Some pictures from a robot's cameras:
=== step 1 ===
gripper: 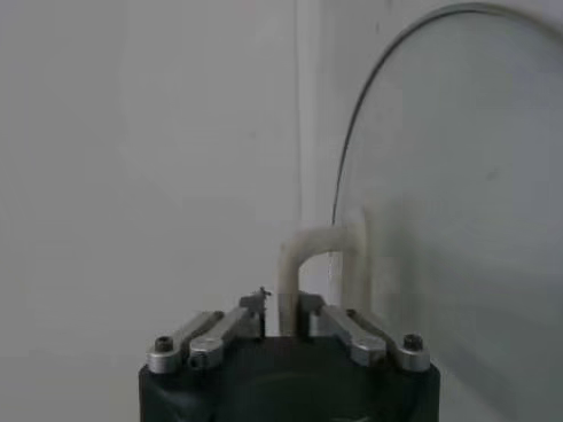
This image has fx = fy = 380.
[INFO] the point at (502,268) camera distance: 0.142 m
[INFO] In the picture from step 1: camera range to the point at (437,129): 0.179 m
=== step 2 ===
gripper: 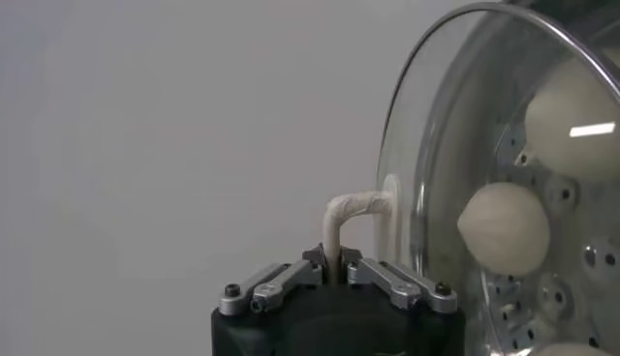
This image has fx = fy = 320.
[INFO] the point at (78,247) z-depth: 0.467 m
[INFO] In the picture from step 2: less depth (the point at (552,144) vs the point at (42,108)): the point at (552,144)
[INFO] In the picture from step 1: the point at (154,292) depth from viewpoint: 0.524 m
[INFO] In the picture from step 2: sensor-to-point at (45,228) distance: 0.462 m
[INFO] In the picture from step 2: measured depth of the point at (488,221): 0.242 m
